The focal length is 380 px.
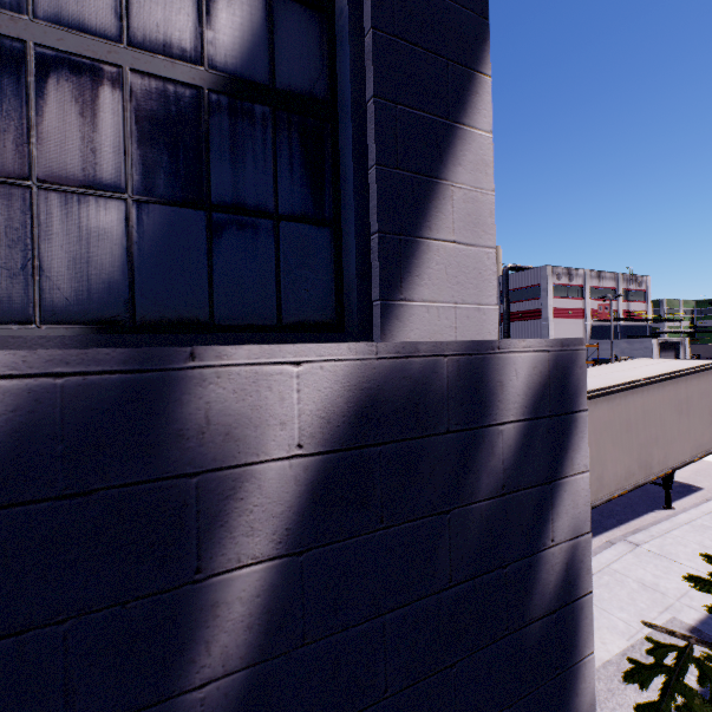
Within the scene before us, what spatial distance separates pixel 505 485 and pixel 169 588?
0.90 metres

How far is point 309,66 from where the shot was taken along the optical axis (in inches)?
47.2

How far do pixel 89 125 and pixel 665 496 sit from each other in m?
14.9

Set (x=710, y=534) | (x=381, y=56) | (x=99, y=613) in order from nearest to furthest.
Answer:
(x=99, y=613), (x=381, y=56), (x=710, y=534)

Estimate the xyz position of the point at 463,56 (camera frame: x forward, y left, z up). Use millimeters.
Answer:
(1306, -378, 1053)

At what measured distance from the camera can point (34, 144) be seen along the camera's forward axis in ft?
2.93

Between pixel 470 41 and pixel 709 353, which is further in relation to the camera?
pixel 709 353

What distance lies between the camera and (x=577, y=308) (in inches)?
2062

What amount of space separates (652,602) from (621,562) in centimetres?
122

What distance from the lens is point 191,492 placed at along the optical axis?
0.75 metres

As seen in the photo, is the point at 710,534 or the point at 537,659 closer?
the point at 537,659

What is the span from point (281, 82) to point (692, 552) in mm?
11803

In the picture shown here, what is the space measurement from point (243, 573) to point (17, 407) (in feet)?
1.69

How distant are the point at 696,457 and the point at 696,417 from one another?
121cm

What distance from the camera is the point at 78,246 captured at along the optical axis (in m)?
0.93

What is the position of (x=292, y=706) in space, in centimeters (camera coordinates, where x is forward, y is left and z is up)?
(84, 14, -76)

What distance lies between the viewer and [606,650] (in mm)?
6171

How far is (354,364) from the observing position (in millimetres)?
902

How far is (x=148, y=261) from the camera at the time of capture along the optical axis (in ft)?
3.29

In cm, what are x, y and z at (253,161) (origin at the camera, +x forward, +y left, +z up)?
(112, 31, 58)

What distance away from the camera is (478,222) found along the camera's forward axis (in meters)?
1.34

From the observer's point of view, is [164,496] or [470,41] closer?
[164,496]

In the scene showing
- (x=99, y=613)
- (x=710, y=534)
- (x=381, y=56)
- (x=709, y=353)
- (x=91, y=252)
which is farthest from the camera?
(x=709, y=353)
